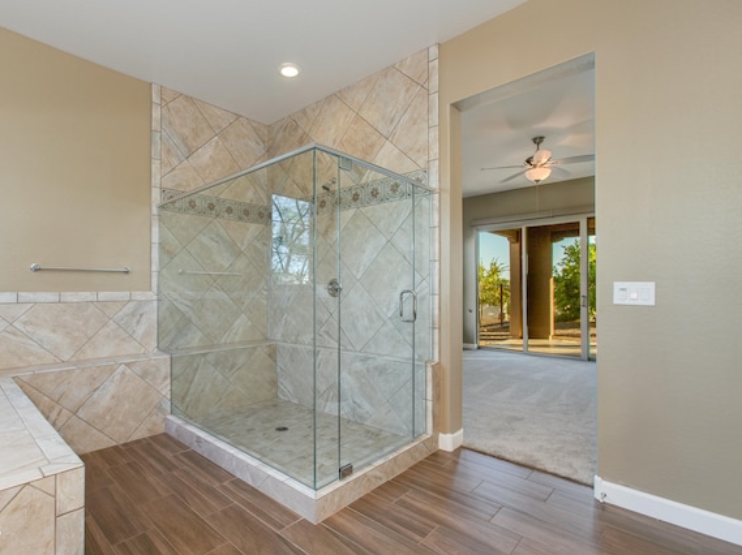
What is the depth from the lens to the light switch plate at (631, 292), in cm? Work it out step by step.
Opposite edges: (613, 293), (655, 293)
Physical size parallel to the image plane ~ 20.6 cm
Size in pixels = 655 - 613 = 42 px
Focal length ~ 390 px
Distance from the camera = focal length * physical size / size in pixels = 390 * 20.6 / 42 = 191.3 cm
